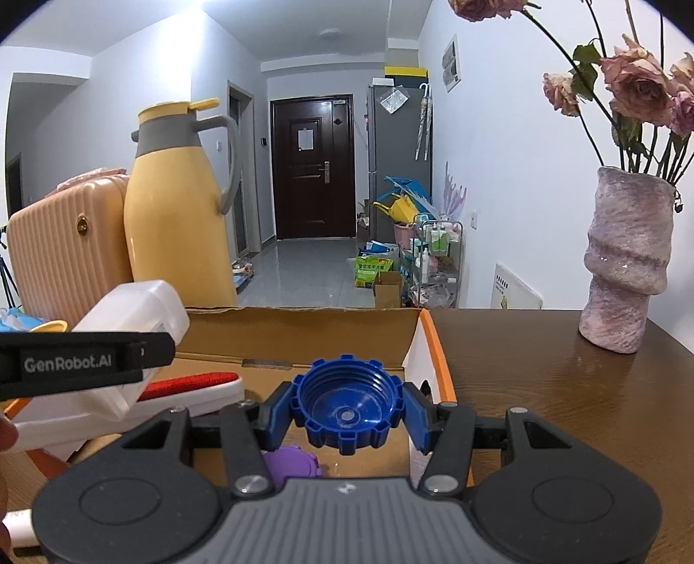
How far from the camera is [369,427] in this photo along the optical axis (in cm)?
12.0

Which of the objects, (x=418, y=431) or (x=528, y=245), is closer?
(x=418, y=431)

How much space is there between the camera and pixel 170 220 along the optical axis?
326mm

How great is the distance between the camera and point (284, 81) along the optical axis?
12.066 feet

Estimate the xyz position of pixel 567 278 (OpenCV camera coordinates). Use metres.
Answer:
(0.643, -0.103, 0.786)

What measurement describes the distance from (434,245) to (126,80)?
309.9 cm

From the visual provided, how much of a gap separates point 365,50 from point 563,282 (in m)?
4.087

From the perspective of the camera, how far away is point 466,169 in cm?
169.0

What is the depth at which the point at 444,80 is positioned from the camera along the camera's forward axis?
172.2 centimetres

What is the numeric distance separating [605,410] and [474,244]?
5.012 feet

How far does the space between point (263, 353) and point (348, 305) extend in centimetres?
218.2

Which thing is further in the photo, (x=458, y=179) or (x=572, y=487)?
(x=458, y=179)

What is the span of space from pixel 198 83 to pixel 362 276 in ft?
7.512

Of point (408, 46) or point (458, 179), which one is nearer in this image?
point (458, 179)

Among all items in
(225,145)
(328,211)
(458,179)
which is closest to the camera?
(458,179)

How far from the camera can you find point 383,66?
3429 millimetres

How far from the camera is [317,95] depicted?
12.332 ft

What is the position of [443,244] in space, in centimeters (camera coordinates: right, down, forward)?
(53.9, -38.8, 174.2)

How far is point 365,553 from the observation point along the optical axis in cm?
3.9

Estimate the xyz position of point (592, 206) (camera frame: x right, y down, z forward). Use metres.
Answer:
(0.639, -0.279, 0.631)

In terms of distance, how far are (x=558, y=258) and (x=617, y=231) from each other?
63.7 centimetres

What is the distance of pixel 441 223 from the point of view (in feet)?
5.911

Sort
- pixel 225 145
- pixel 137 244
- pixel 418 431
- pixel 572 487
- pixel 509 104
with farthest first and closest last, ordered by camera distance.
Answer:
pixel 225 145
pixel 509 104
pixel 137 244
pixel 418 431
pixel 572 487
